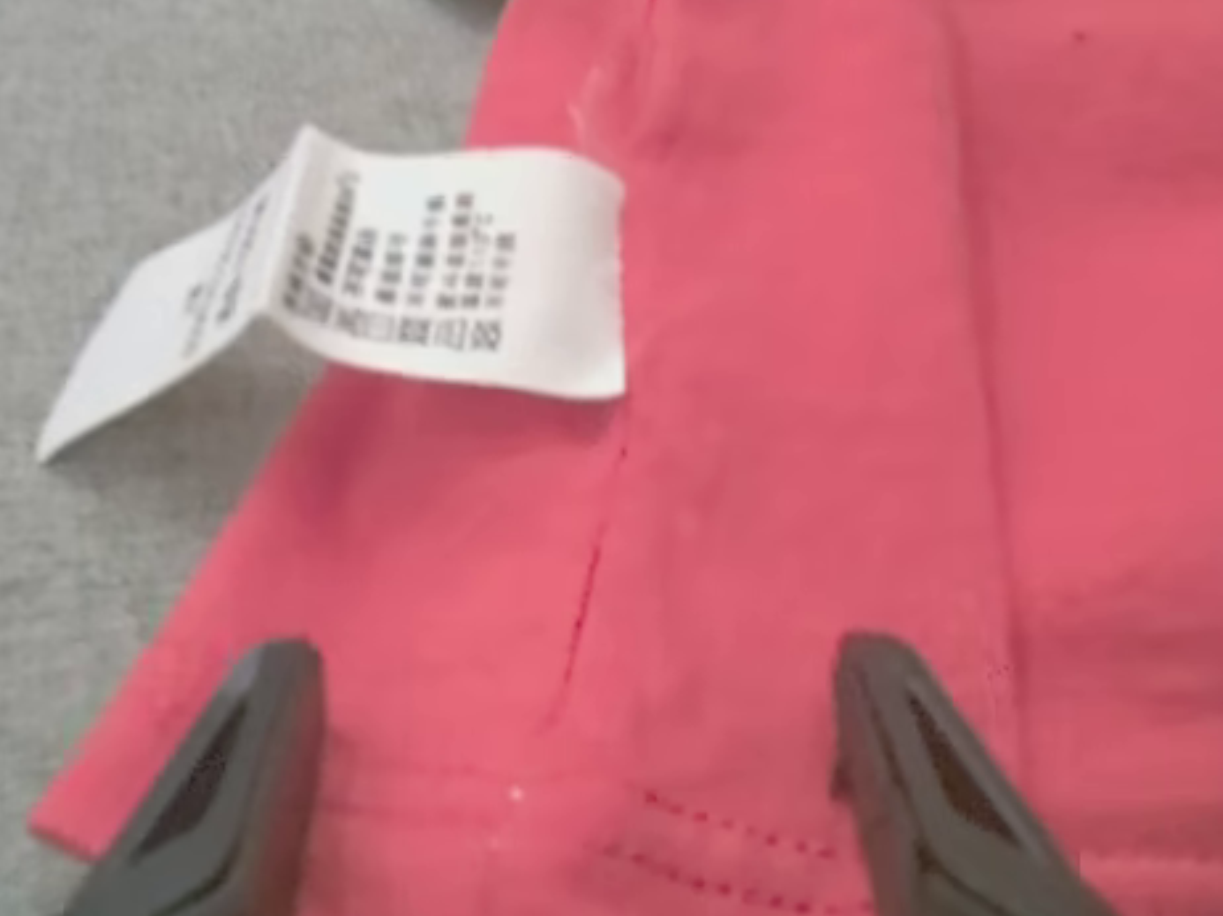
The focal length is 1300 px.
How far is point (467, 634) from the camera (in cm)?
11.3
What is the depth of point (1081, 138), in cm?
15.9
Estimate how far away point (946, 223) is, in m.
0.13
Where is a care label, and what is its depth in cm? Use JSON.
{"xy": [424, 260], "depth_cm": 12.3}
